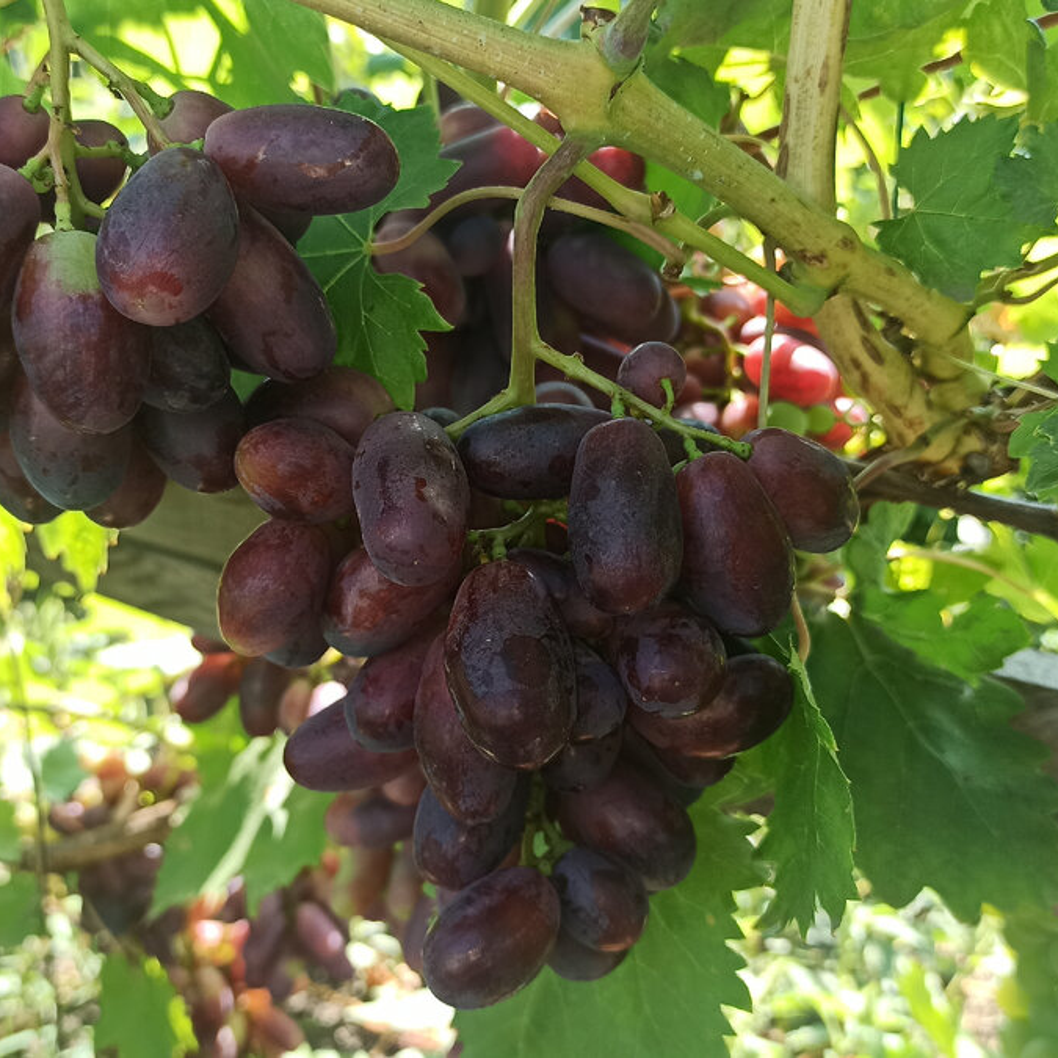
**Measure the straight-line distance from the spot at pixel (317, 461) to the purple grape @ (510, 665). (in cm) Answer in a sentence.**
The estimated distance from the purple grape @ (510, 665) to the spot at pixel (317, 461) is 4.9 cm.

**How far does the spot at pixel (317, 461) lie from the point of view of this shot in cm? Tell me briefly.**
The depth of the spot at pixel (317, 461) is 22.6 cm.

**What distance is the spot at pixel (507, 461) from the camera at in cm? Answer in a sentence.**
From the lens, the spot at pixel (507, 461) is about 22.3 cm away.

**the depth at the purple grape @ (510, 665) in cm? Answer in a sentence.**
Seen from the camera, the purple grape @ (510, 665) lies at a depth of 20.4 cm.

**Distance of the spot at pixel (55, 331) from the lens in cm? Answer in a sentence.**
From the look of it, the spot at pixel (55, 331) is 20.2 cm from the camera.

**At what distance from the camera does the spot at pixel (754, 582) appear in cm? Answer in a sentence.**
The distance between the camera and the spot at pixel (754, 582) comes out to 21.5 cm.

